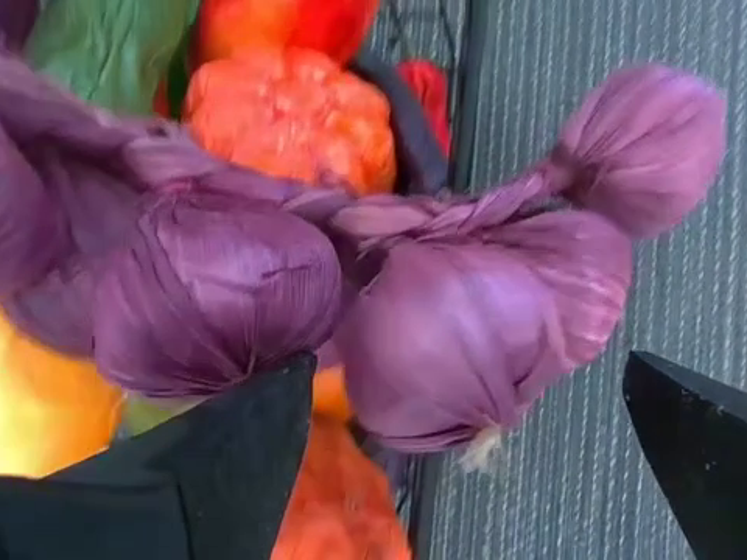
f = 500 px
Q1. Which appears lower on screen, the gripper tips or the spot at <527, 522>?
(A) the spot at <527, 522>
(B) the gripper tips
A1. (A)

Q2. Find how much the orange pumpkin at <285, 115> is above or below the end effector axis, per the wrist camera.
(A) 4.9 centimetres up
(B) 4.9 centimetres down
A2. (A)

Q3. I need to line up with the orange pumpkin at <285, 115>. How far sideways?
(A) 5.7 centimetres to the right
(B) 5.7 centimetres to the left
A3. (B)

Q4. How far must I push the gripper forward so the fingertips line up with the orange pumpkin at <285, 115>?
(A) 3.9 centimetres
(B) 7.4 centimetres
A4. (B)

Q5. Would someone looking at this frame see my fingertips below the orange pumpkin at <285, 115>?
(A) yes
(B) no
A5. (A)

